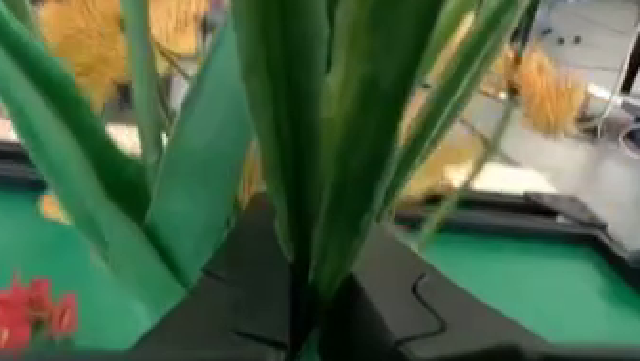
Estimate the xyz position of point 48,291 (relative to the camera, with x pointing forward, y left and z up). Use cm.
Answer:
(42.9, 19.6, -8.0)

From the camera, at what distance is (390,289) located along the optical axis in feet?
0.242

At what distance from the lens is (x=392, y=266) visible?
0.261 ft

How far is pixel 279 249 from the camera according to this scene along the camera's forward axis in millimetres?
83

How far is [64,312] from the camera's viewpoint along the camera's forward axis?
41.5cm

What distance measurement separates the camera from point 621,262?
623 mm

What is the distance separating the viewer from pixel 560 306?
557mm

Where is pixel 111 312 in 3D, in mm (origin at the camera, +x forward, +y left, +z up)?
(436, 150, -95)

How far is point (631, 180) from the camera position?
3.246 m

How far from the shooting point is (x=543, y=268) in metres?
0.610

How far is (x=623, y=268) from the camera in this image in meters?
0.620

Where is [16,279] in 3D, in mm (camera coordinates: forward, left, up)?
(442, 227, -75)
